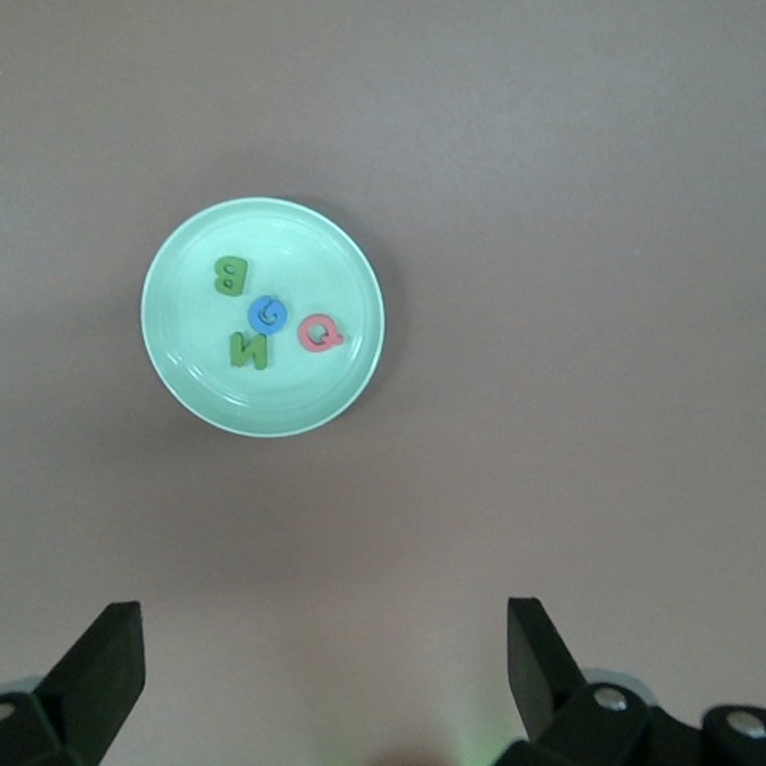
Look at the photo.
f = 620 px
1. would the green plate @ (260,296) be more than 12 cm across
Yep
